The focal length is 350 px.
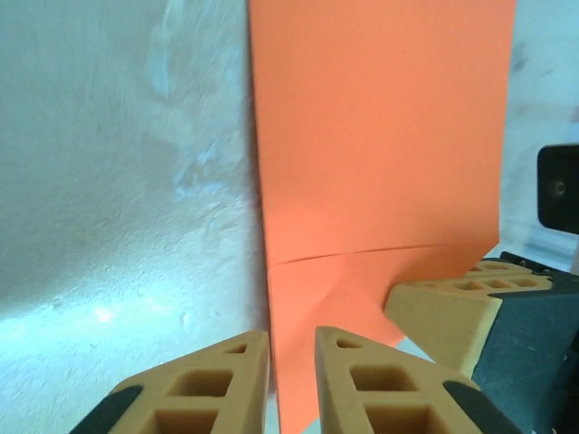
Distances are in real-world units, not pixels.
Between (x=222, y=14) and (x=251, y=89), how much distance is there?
0.079ft

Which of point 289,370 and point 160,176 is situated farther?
point 289,370

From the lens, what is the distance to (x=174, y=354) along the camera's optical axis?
13.0cm

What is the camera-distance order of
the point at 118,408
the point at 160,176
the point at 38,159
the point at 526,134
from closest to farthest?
the point at 118,408, the point at 38,159, the point at 160,176, the point at 526,134

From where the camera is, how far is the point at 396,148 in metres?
0.147

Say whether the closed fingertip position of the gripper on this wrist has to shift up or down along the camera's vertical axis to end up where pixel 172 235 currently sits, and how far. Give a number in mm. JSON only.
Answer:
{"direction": "up", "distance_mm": 27}

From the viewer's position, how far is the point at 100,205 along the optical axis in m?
0.097

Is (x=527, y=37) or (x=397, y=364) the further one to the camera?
(x=527, y=37)

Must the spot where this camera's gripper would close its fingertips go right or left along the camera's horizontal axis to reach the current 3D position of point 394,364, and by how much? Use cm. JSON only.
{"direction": "right", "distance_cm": 2.1}

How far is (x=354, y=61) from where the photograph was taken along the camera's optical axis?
0.132 m

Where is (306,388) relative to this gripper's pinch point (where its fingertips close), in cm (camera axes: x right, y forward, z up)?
(0.8, 5.9, -4.2)

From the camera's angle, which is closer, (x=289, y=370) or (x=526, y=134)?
(x=289, y=370)

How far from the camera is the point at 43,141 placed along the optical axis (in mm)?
84

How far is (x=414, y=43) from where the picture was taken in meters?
0.142

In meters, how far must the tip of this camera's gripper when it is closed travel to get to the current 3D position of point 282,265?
0.048

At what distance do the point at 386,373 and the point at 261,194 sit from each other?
7.8 centimetres

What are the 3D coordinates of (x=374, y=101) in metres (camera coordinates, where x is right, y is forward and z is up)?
(0.035, 0.139, 0.045)

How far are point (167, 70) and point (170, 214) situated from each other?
0.043 metres

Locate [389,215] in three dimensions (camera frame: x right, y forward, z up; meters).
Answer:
(0.044, 0.150, 0.000)

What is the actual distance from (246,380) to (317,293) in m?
0.084

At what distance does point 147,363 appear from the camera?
12.3 cm

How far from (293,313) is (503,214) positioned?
35.1cm

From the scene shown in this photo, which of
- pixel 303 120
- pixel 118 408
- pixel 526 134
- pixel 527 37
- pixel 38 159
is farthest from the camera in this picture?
pixel 526 134

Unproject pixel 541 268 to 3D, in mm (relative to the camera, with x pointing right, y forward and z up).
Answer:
(124, 169, -26)

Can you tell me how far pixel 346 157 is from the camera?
0.139m

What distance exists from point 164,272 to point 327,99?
85 millimetres

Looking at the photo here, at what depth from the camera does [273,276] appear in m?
0.139
